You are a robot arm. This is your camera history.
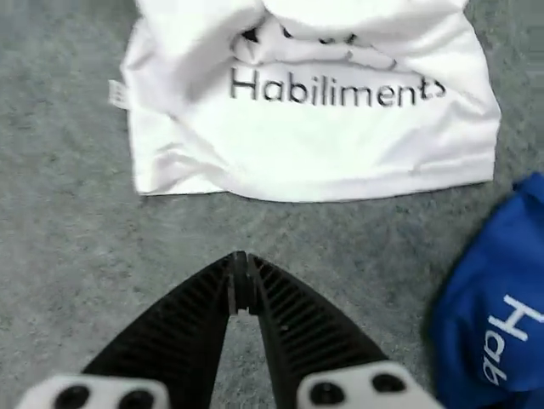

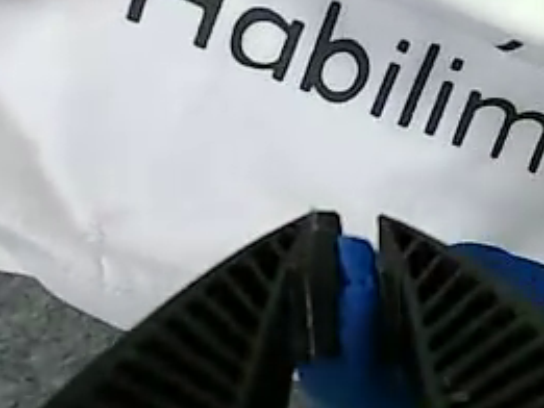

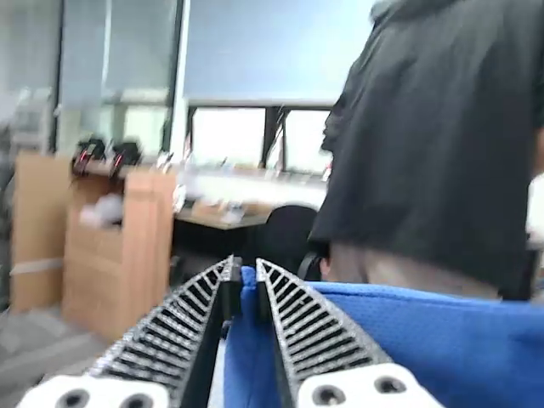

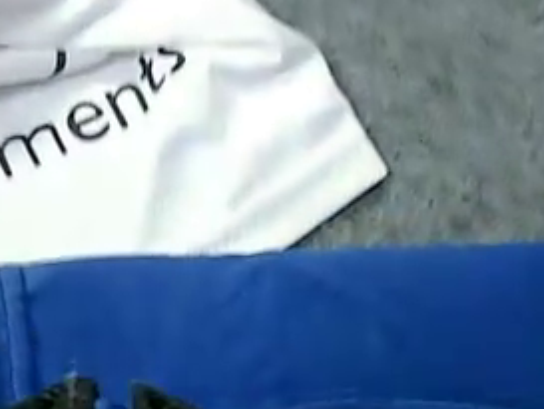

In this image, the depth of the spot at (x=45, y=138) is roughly 252 mm.
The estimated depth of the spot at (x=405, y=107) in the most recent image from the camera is 271 mm.
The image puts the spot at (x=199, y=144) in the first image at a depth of 231 mm.
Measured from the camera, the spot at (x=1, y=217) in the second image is 192 mm away.
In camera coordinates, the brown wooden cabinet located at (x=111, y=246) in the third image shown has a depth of 1755 mm.
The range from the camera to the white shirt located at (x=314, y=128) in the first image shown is 235 mm.
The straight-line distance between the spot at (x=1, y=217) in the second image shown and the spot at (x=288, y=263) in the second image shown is 89 mm.
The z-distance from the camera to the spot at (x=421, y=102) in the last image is 271 mm.
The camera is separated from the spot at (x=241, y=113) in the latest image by 253 mm.
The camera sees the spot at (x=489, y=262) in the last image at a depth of 232 mm.
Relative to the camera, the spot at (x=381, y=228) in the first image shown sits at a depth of 241 mm.
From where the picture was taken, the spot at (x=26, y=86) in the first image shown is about 229 mm away.
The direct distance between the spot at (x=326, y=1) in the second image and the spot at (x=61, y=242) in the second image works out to 70 mm.
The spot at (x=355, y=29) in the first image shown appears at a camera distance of 213 mm.
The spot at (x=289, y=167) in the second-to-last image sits 2185 mm from the camera.
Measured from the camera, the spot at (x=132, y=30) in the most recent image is 256 mm away.
